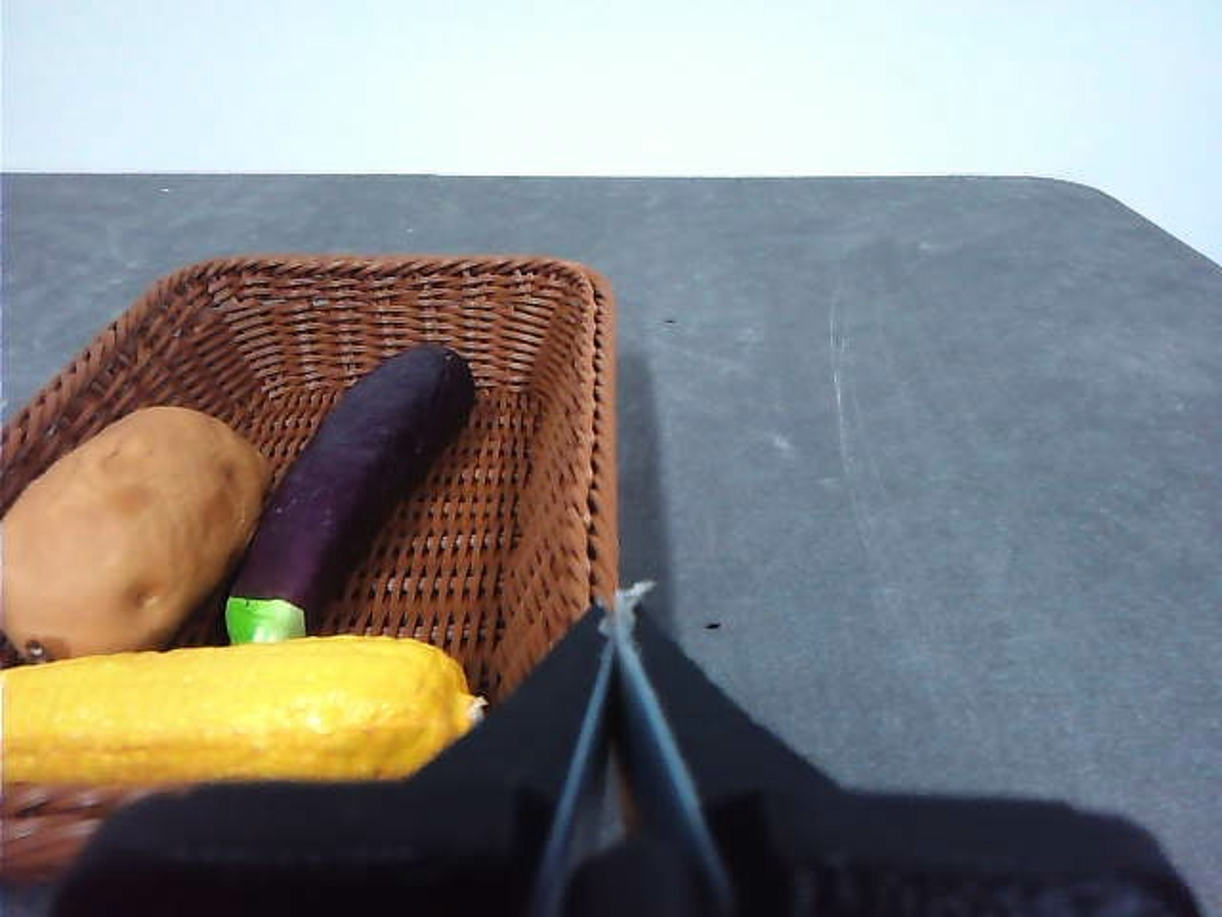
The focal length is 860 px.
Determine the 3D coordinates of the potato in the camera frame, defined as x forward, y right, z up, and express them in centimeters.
23.0, -13.3, -1.9
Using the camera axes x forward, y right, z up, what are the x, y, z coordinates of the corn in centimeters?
20.0, -9.1, -5.9
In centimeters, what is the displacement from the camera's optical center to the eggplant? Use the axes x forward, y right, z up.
29.2, -9.2, -1.1
